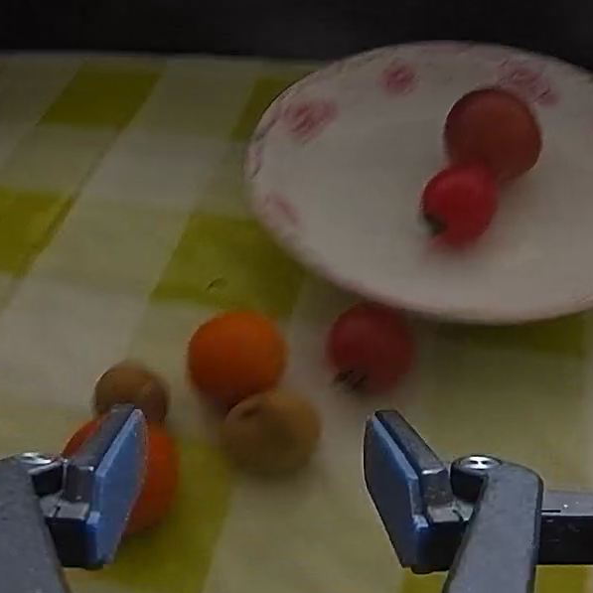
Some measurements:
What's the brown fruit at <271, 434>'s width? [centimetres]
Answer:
3.0
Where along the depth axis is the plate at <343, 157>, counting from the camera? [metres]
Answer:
0.324
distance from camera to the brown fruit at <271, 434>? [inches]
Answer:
8.5
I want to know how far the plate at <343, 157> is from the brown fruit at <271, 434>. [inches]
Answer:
5.9
